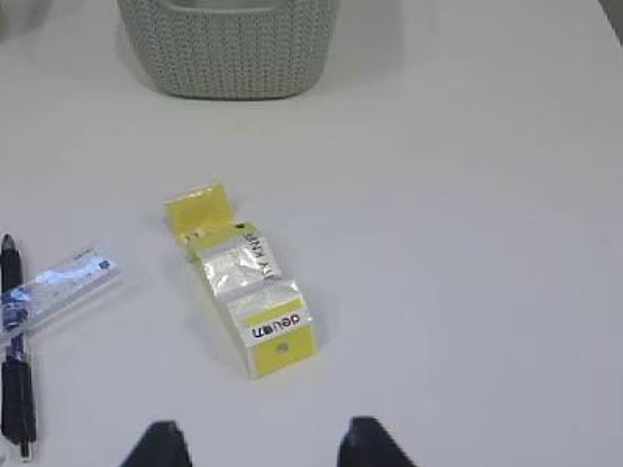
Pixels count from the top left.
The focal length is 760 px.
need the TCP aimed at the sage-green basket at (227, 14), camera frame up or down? up
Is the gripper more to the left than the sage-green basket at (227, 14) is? No.
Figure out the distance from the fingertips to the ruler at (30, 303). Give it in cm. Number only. 31.7
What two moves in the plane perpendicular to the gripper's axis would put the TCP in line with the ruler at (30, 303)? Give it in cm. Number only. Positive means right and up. (-11.6, -10.8)
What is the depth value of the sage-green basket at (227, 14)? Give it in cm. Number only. 47.2
